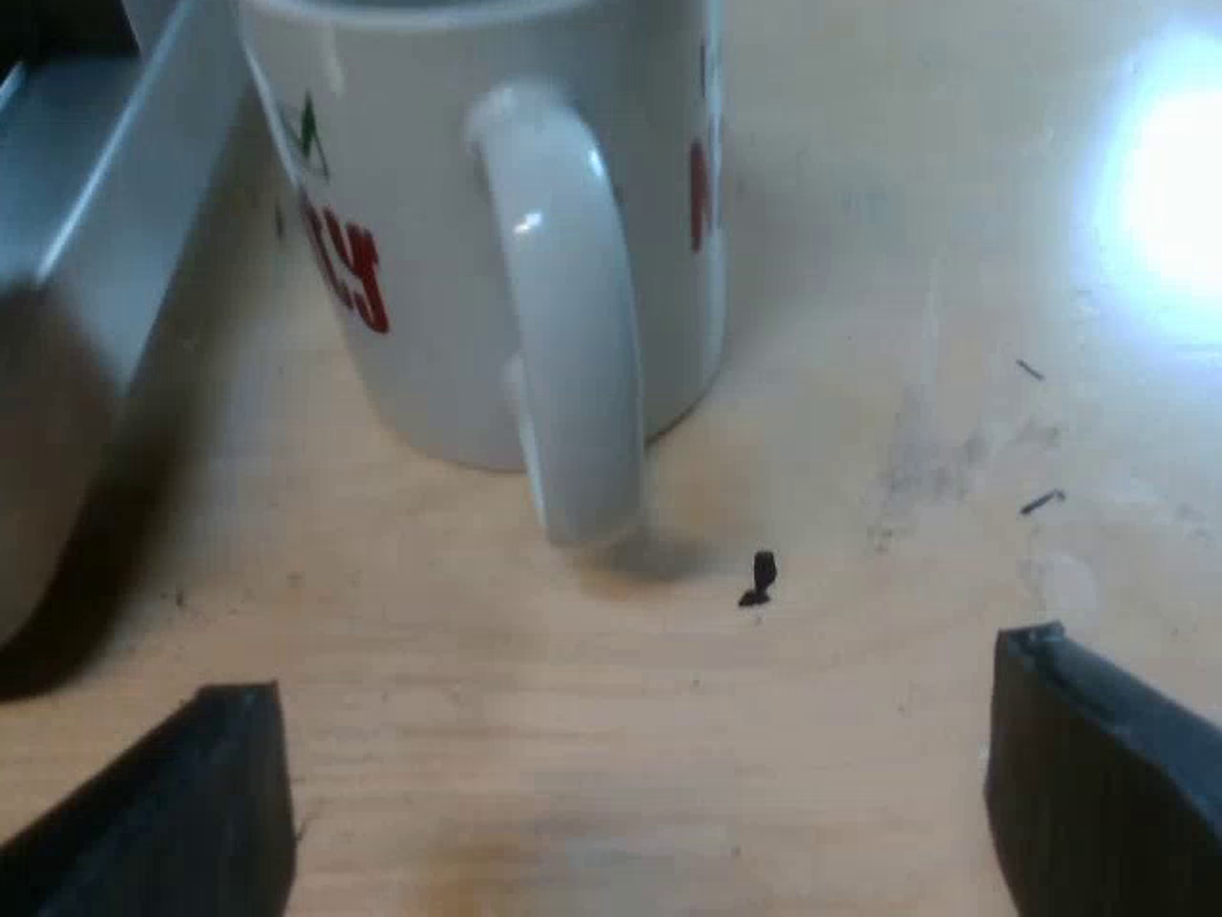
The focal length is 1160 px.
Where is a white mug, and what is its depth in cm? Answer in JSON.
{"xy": [503, 163], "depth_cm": 16.3}
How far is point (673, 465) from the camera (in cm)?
23.1
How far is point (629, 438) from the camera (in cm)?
17.5
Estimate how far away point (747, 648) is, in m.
0.200
